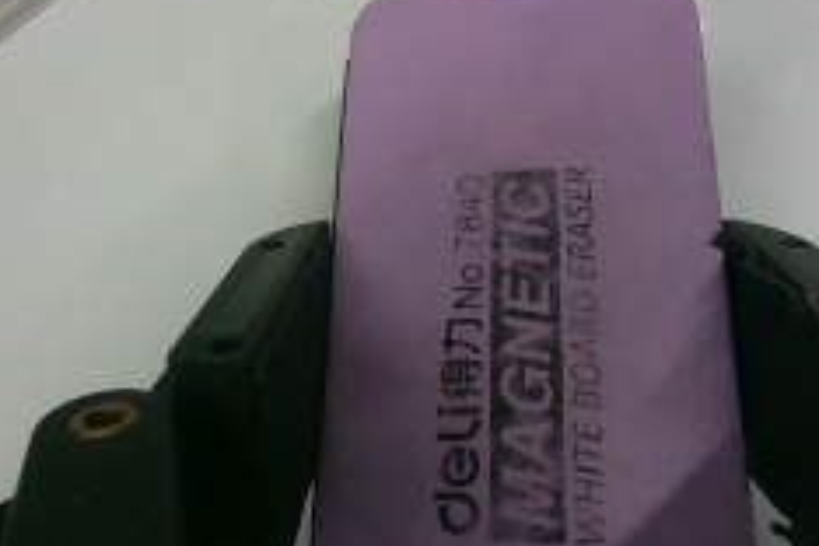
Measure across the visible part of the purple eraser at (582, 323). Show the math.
Real size ≈ 4.4 cm
Edge pixels: (334, 323), (726, 323)
Size in pixels = 726 - 334 = 392 px
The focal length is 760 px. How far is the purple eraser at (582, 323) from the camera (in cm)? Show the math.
Distance from the camera = focal length * real size / size in pixels = 760 * 4.4 / 392 = 8.5 cm
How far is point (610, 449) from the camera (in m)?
0.081
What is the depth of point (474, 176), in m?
0.093
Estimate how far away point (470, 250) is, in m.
0.090
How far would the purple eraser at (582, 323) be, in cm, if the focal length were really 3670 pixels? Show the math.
Distance from the camera = focal length * real size / size in pixels = 3670 * 4.4 / 392 = 41.2 cm
